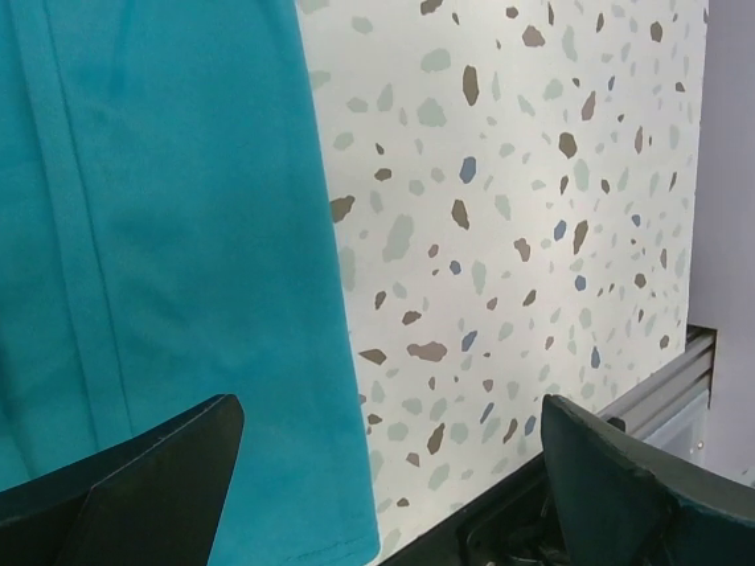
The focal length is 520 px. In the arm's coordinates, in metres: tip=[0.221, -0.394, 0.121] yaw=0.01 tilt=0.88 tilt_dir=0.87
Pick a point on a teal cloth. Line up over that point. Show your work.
Teal cloth: pixel (163, 263)
Going straight down, the gripper lands at: (248, 334)
Gap right in the image ≈ -0.032 m
Gap up in the image ≈ 0.033 m
Image right, in the arm's axes = (cos(yaw), sin(yaw)) = (cos(0.01), sin(0.01)) = (1.000, 0.010)
Image up, in the arm's axes = (-sin(yaw), cos(yaw)) = (-0.010, 1.000)
Move = gap right * image right + gap up * image up = -0.032 * (1.000, 0.010) + 0.033 * (-0.010, 1.000) = (-0.032, 0.033) m
Goal = tip + move = (0.221, -0.394) + (-0.032, 0.033) = (0.189, -0.361) m
Distance to move = sqrt((-0.032)^2 + 0.033^2) = 0.046 m
Already lined up (within 0.02 m)? 0.046 >= 0.02, so no
